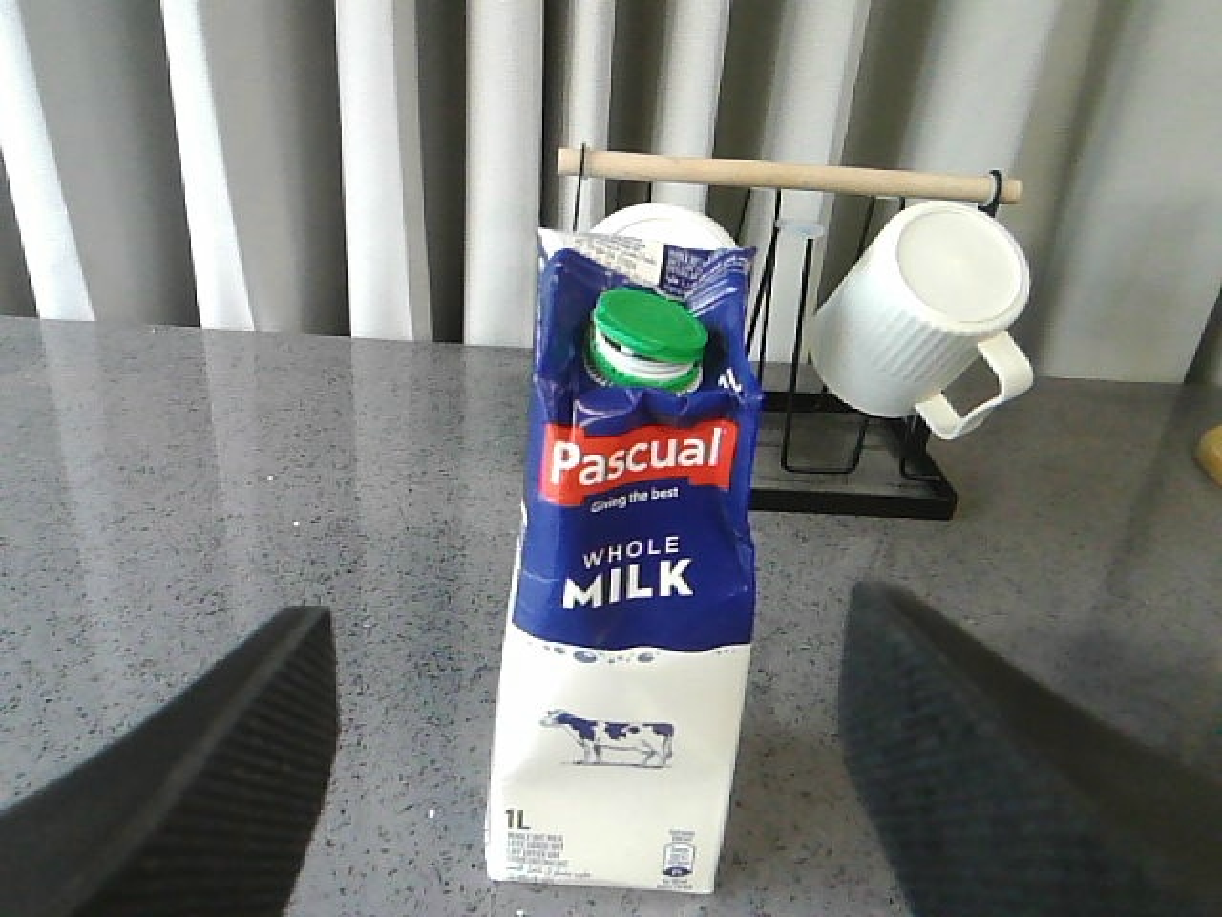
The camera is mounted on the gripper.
If I'm looking through this camera, how far away is the cup?
A. 44.2 centimetres
B. 27.1 centimetres
C. 72.2 centimetres
D. 16.6 centimetres
A
Give your best guess for how wide the cup is.
A. 6.8 centimetres
B. 9.8 centimetres
B
